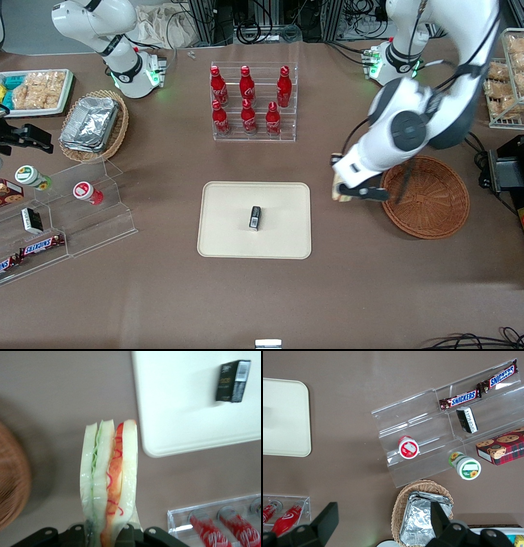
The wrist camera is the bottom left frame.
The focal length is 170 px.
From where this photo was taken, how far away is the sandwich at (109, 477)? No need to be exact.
5 inches

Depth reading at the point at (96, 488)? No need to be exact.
5 inches

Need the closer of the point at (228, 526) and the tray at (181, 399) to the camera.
the tray at (181, 399)

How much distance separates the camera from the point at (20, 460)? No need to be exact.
12 inches

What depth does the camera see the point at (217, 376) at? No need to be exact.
14 inches

